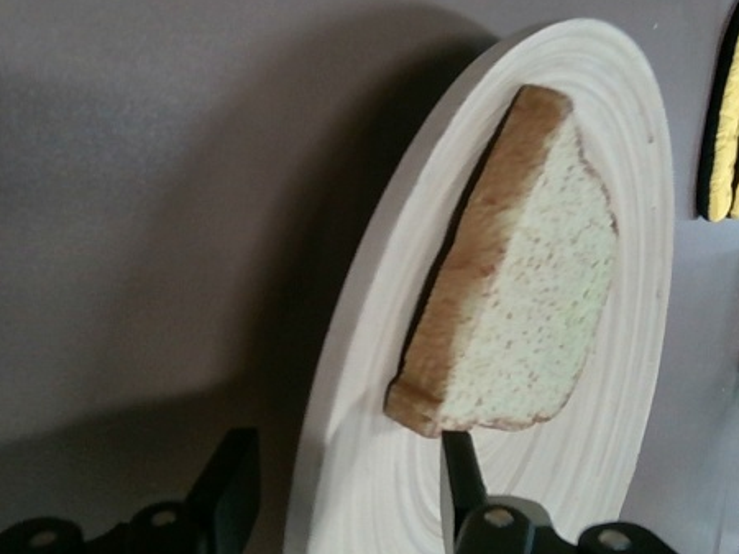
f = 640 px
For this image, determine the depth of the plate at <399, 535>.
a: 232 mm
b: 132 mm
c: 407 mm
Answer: a: 232 mm
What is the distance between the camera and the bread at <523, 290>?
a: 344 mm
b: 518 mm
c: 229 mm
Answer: c: 229 mm
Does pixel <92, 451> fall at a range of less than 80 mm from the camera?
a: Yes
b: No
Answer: b: No
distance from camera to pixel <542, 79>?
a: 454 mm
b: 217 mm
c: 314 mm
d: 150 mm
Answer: b: 217 mm
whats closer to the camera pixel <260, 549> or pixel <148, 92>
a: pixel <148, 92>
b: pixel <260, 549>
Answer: a: pixel <148, 92>
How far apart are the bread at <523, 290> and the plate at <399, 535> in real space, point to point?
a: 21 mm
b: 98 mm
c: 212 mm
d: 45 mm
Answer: b: 98 mm
